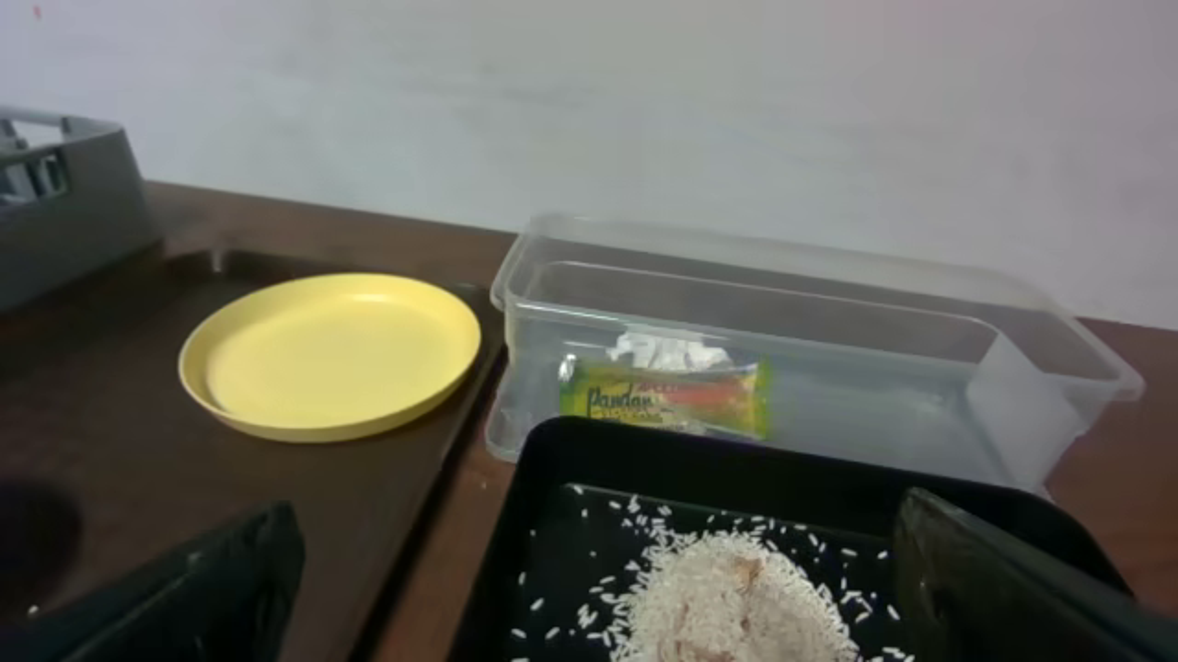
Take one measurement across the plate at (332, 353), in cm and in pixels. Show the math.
Physical size ≈ 18.0 cm
Opposite edges: (177, 369), (480, 347)
Apparent size = √((480 − 177)² + (369 − 347)²) = 304 px
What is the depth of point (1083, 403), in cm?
27.7
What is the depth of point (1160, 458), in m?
0.389
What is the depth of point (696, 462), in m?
0.305
